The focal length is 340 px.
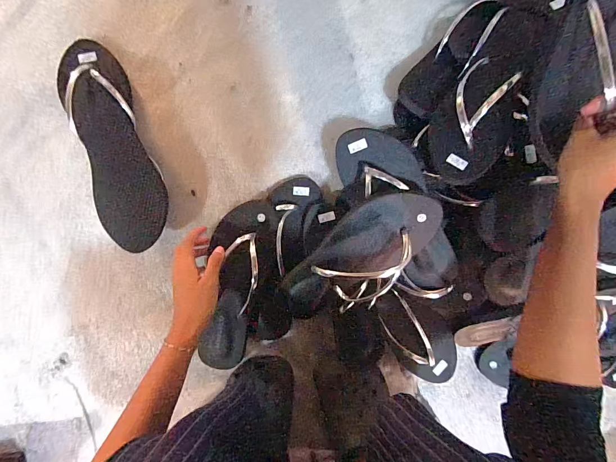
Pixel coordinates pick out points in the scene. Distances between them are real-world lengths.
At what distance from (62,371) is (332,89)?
0.593 m

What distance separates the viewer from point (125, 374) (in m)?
0.520

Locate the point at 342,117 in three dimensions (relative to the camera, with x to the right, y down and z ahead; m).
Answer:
(0.053, -0.173, 0.521)

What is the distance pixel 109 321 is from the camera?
514 millimetres

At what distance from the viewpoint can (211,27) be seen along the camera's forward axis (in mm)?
506

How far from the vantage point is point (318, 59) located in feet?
1.694

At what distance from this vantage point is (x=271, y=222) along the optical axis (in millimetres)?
507

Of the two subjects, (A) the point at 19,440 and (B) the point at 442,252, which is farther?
(A) the point at 19,440

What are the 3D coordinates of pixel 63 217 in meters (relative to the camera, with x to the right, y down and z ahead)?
(-0.366, -0.021, 0.509)

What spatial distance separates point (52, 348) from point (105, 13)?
0.504m

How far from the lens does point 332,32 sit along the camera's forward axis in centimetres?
51.2

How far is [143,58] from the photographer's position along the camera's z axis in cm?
50.6

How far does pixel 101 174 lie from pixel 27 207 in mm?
146

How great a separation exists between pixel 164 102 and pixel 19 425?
0.537m

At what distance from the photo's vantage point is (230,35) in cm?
50.7

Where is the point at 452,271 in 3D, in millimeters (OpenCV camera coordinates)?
(204, 58, 481)

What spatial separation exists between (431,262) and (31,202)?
59.0 cm

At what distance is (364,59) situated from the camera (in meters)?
0.514

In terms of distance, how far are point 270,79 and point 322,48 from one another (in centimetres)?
9.2

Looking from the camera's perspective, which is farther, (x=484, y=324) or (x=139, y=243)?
(x=484, y=324)

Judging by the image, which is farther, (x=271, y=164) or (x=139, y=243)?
(x=271, y=164)
